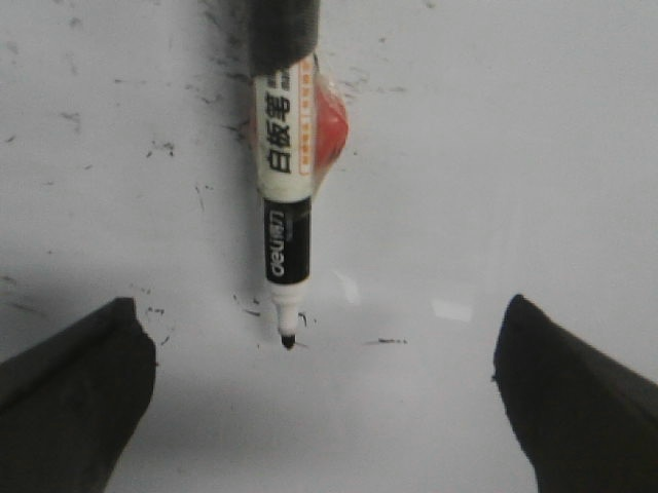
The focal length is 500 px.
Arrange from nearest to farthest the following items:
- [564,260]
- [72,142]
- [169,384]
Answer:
[72,142]
[564,260]
[169,384]

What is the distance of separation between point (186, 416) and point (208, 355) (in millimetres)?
36

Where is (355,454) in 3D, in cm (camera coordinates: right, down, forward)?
(1.2, 10.7, 23.6)

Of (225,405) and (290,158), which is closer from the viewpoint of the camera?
(290,158)

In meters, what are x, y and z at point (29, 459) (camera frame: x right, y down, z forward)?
(-0.041, 0.032, 0.069)

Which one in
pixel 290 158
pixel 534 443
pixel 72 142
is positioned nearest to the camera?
pixel 534 443

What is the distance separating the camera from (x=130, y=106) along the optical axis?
15.6 cm

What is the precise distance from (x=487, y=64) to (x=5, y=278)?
0.590 ft

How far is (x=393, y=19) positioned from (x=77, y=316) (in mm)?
154

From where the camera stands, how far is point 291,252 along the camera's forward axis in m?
0.155

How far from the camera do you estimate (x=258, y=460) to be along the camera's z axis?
0.236 meters

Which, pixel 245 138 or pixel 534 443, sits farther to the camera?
pixel 245 138

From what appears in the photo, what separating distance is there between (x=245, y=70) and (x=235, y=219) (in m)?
0.052

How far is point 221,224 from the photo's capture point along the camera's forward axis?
0.584 ft

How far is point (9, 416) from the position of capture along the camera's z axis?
65mm

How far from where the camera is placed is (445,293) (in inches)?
7.68

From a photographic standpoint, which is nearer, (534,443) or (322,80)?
(534,443)

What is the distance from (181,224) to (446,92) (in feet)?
0.327

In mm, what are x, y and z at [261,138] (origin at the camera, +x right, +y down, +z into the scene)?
(-19, -23, 138)

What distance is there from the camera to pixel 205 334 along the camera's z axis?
200 mm

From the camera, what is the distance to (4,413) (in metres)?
0.064

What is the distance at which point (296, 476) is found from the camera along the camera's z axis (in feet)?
0.795
